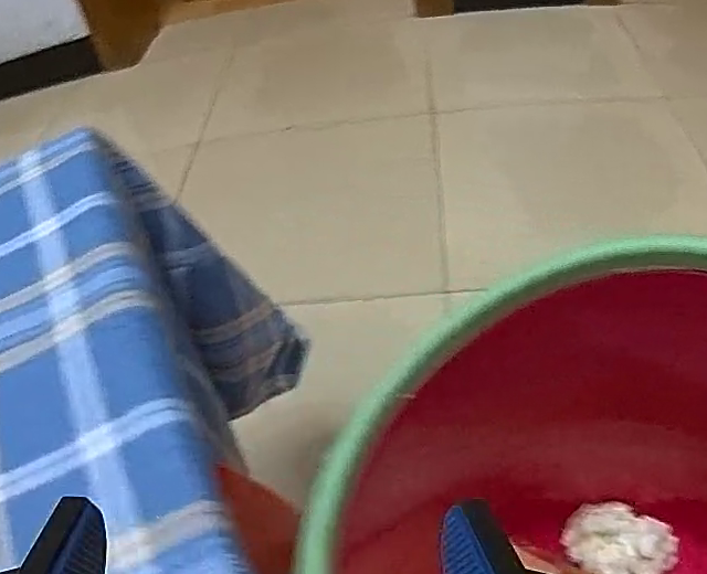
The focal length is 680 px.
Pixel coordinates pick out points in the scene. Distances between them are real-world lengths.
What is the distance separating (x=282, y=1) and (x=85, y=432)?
1914 mm

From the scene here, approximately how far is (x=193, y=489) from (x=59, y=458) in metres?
0.06

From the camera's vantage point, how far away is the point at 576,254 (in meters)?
0.28

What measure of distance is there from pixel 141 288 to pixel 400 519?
0.15 meters

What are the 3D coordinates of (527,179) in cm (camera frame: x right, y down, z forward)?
(30.5, -18.9, 115.8)

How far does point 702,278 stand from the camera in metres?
0.26

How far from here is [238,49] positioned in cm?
172.2

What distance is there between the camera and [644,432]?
34.4cm

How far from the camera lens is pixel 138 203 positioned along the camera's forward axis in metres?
0.45

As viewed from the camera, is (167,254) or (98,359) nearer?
(98,359)

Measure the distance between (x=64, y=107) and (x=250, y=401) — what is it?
4.782 feet

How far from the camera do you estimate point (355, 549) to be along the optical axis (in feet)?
0.81

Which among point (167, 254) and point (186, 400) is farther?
point (167, 254)

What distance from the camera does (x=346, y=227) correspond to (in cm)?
114.8

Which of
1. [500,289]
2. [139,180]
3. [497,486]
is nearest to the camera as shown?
[500,289]

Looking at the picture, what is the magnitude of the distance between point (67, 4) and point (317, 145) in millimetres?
940

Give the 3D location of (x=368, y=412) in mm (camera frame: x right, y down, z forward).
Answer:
(6, 49, 263)

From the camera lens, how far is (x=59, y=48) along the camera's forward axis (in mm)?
1764

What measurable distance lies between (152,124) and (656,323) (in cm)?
144.5

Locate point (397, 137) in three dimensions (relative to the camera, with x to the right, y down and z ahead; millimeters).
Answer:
(87, -290, 1304)

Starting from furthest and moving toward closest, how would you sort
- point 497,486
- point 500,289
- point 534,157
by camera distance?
1. point 534,157
2. point 497,486
3. point 500,289

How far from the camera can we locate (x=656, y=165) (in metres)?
1.13

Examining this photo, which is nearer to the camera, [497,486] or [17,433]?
[17,433]
